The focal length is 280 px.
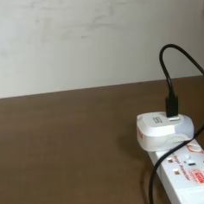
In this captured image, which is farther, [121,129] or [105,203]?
[121,129]

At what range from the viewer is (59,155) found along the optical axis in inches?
16.22

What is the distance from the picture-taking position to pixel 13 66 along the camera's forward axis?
583 millimetres

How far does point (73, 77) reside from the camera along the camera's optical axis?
0.615 m

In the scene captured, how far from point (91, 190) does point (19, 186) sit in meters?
0.095

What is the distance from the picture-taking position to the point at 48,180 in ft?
1.188

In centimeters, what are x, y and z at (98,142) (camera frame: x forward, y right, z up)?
(43.9, -0.7, -6.3)

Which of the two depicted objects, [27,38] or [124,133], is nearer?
[124,133]

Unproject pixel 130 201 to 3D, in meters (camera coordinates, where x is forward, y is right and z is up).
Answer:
(0.324, 0.033, -0.116)

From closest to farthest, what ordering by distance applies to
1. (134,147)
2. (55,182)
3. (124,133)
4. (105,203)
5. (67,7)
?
1. (105,203)
2. (55,182)
3. (134,147)
4. (124,133)
5. (67,7)

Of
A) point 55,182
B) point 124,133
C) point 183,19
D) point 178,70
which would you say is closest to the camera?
point 55,182

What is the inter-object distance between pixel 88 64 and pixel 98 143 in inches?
8.98

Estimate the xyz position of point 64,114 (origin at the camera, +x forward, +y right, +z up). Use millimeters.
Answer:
(526, -71, -24)

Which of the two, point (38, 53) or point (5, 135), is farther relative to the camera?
point (38, 53)

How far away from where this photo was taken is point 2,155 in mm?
418

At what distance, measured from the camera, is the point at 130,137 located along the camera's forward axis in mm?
445

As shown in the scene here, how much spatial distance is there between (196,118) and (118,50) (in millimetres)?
218

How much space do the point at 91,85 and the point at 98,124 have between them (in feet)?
0.537

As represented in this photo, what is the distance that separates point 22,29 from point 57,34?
69mm

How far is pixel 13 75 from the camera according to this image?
23.28 inches

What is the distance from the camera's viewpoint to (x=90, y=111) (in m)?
0.532

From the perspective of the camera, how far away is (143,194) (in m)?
0.333

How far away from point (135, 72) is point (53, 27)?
20.2 centimetres
